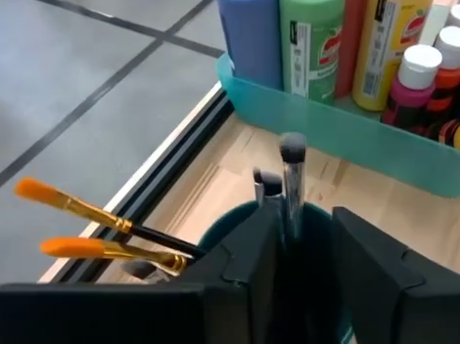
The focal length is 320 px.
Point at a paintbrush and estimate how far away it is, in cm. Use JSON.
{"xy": [64, 246], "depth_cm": 10.1}
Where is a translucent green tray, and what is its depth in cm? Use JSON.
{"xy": [345, 130], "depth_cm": 26.8}
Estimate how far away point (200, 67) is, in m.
1.692
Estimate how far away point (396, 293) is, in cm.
6.1
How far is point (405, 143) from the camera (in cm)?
24.2
